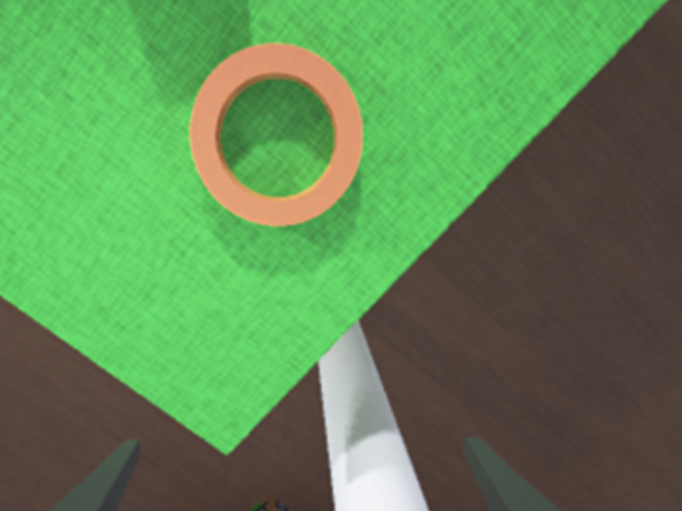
Measured against the roll of tape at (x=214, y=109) and the point at (x=103, y=349), the gripper tips sit closer to the roll of tape.
For the jaws to point directly at the point at (x=597, y=4), the camera frame direction is up.
For the fingertips to be even with the point at (x=597, y=4), the arm must advance 23.4 cm.
